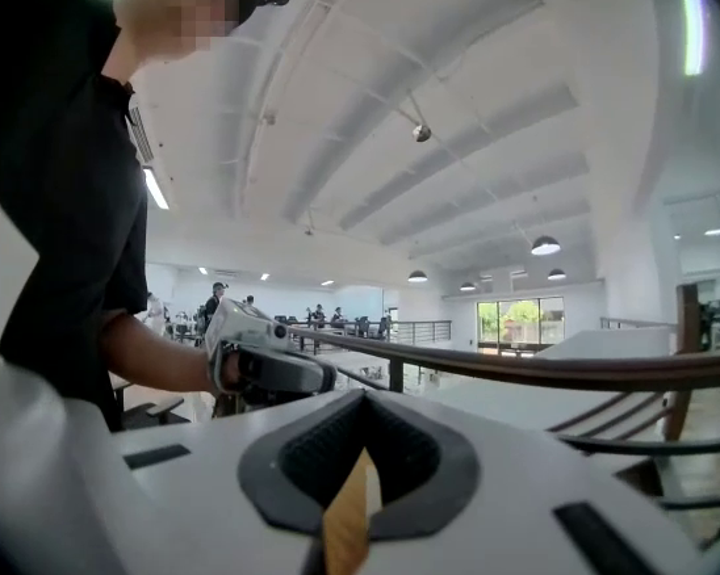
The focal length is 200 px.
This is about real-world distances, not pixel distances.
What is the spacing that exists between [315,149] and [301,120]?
0.588m

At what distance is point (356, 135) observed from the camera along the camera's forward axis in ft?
8.715

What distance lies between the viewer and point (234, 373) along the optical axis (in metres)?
0.193

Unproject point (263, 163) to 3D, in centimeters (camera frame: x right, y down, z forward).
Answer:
(-175.7, -223.2, 311.1)

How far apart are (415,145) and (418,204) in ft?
5.391

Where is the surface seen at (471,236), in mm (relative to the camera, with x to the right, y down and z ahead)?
(3156, -1487, 5103)

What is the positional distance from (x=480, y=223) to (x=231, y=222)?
6411 mm

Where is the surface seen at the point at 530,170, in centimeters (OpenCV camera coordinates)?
(315.5, -229.3, 268.8)

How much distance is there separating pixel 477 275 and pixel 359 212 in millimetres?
4567

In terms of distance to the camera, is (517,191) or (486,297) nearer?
(517,191)

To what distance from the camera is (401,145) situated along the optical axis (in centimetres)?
288.0

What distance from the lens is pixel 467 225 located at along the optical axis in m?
4.736

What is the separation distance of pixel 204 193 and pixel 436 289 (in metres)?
7.039

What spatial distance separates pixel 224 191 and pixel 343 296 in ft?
13.925

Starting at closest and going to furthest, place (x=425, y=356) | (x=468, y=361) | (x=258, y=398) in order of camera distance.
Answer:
(x=258, y=398) < (x=468, y=361) < (x=425, y=356)

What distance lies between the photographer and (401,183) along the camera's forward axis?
12.341ft

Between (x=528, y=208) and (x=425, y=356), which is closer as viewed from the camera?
(x=425, y=356)

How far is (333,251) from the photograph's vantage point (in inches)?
215.76

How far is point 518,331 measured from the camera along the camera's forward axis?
5.155 metres

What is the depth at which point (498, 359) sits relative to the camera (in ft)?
1.558

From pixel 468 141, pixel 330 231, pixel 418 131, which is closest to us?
pixel 418 131

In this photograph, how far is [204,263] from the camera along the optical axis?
4.274 metres

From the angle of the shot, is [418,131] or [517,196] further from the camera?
[517,196]
